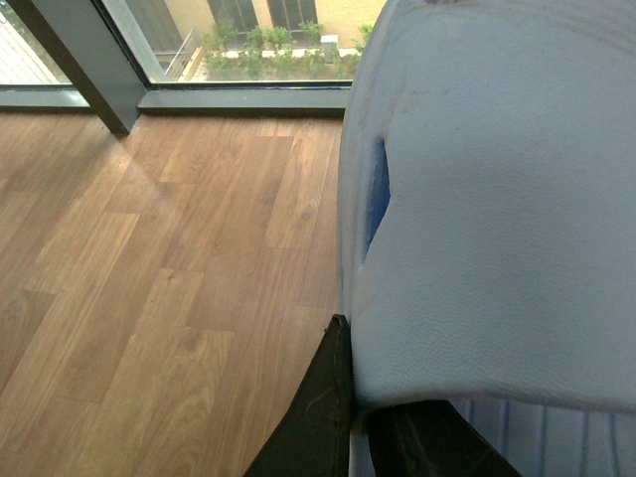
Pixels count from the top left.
Q: Note to self: check how much farther the point at (14, 171) is from the camera than the point at (456, 224). Round it. Say it as you would aloud.
A: Ninety-seven centimetres
Q: What's the depth of the point at (598, 22) in this frame? Round it. Say it as you would aloud.
A: Nine centimetres
Q: Depth ordering question: the point at (297, 230) in front of the point at (486, 154) relative to the camera?
A: No
Q: Please tell me the depth of the point at (477, 243) as seen from the camera. Round it. Say it as you would aloud.
A: Seven centimetres
